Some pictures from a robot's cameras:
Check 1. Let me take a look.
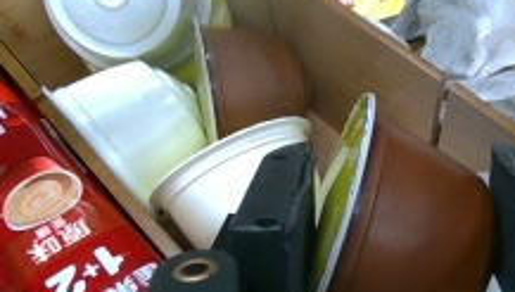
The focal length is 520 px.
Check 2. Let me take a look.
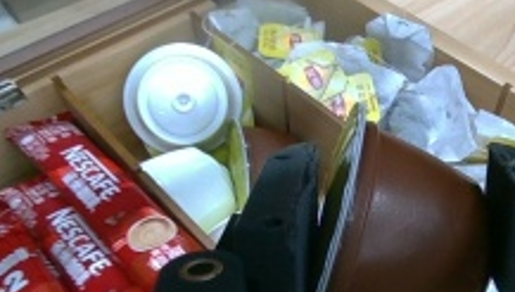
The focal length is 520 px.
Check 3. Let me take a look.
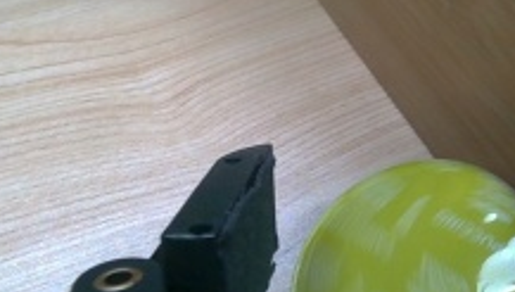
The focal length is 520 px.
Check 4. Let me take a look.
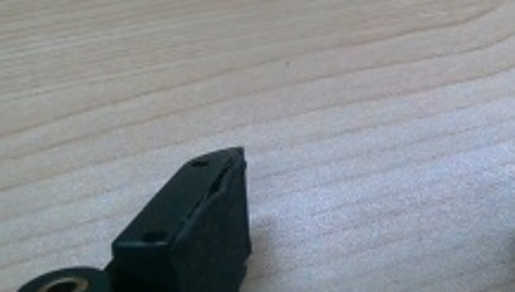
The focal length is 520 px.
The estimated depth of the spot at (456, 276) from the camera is 9.9 cm.
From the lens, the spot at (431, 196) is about 10.9 cm away.
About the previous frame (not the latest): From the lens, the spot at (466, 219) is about 7.6 cm away.
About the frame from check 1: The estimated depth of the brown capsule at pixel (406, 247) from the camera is 7.3 cm.
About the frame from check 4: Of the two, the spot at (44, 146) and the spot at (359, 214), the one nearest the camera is the spot at (359, 214).
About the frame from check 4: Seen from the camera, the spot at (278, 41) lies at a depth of 13.8 cm.
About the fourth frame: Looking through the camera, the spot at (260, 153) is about 12.2 cm away.
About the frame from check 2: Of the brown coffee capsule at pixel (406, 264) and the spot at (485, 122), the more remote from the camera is the spot at (485, 122).
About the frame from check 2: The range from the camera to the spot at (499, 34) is 35.0 cm.
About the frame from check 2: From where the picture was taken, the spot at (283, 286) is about 6.5 cm away.
